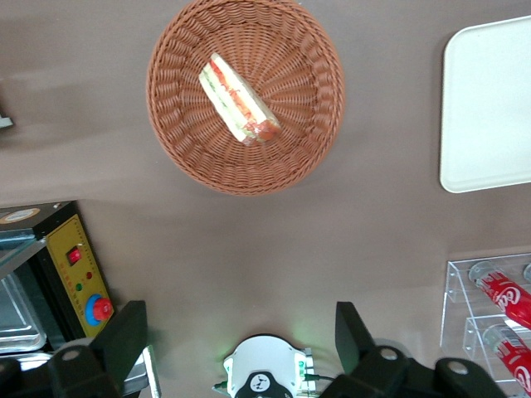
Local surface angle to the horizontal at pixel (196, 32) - 63°
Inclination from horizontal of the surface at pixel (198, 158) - 57°
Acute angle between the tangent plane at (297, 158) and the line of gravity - 32°
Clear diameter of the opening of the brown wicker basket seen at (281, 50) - 275 millimetres
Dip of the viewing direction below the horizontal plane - 68°
